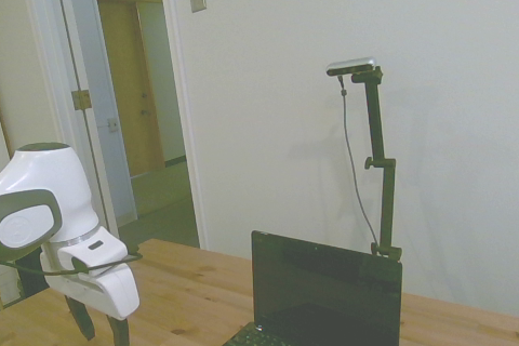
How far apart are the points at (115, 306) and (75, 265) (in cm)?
8.0
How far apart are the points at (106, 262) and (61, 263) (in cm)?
7.2
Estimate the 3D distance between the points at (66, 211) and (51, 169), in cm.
6.1
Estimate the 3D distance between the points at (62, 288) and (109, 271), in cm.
14.4
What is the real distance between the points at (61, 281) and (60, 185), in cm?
19.4
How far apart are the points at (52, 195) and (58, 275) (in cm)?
18.4
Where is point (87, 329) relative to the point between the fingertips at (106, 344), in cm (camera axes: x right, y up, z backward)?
-3.7, 2.0, -1.5
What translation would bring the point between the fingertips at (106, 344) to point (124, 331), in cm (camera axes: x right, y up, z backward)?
4.0, 3.6, 4.4
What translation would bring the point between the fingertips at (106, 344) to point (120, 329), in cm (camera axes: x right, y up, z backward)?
3.6, 4.2, 5.4
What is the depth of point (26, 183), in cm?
54.3
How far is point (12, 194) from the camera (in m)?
0.525
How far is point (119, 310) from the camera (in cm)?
59.9
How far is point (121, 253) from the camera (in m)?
0.607
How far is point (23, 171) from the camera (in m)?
0.547
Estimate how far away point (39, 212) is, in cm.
53.6
